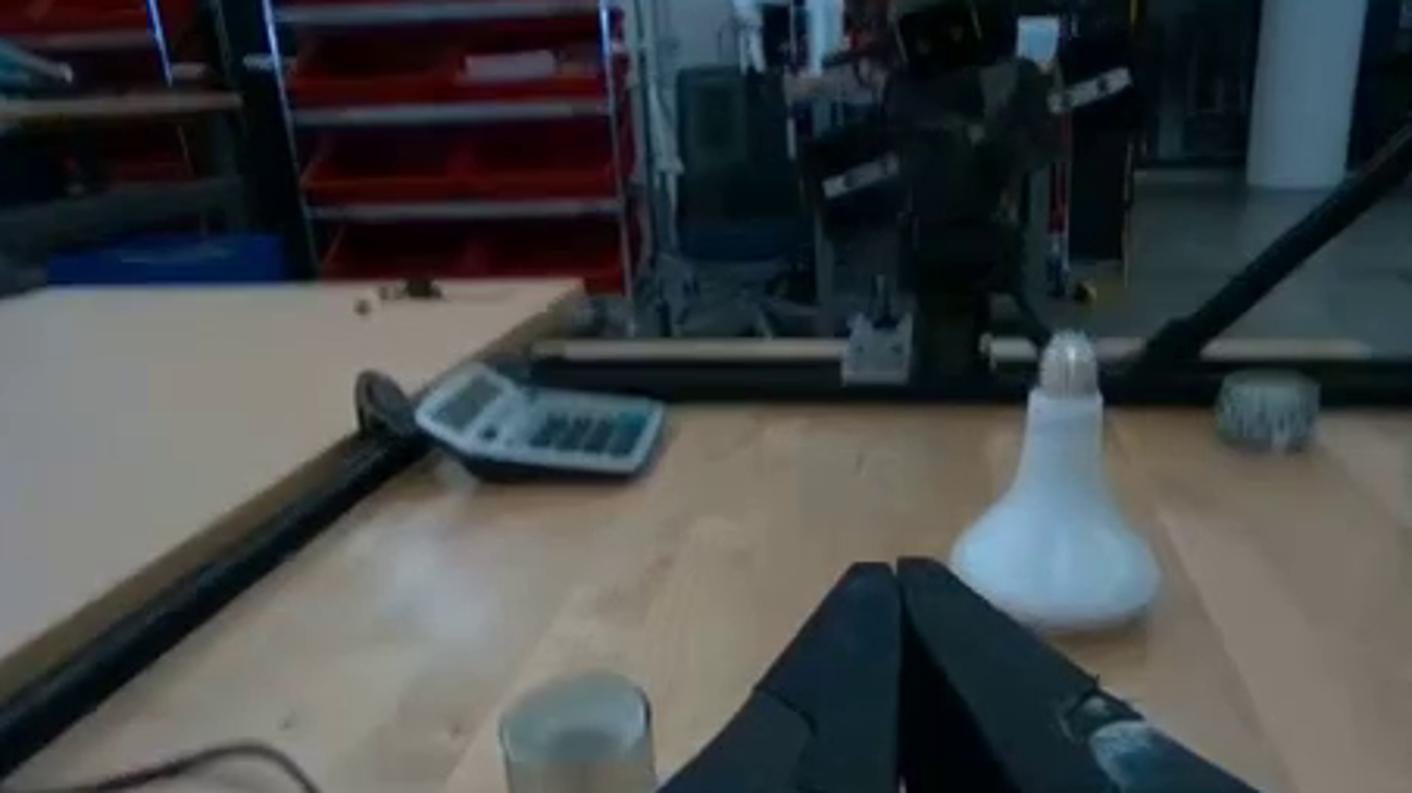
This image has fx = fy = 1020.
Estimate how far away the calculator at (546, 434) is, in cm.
64.3
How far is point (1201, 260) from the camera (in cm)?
446.5
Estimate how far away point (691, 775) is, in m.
0.063
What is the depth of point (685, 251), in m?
3.611
